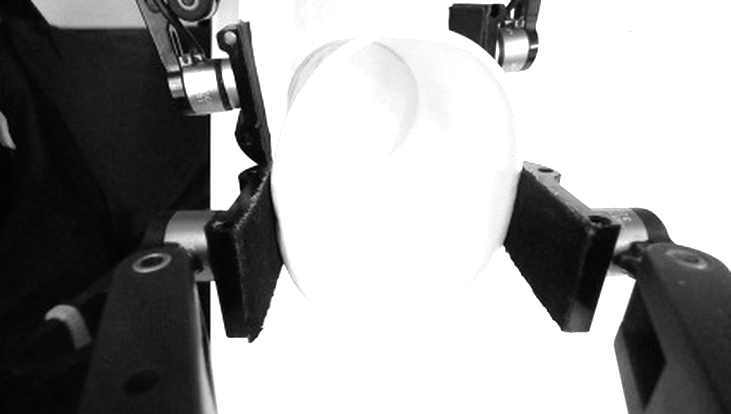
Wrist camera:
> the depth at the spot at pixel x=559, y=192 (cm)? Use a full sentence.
Looking through the camera, the spot at pixel x=559, y=192 is about 9 centimetres away.
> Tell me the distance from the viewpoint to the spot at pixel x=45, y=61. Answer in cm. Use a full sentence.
The spot at pixel x=45, y=61 sits 29 centimetres from the camera.
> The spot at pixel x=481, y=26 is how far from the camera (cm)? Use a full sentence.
Measured from the camera, the spot at pixel x=481, y=26 is 11 centimetres away.
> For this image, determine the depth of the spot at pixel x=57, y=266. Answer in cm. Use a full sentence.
The camera depth at the spot at pixel x=57, y=266 is 26 centimetres.
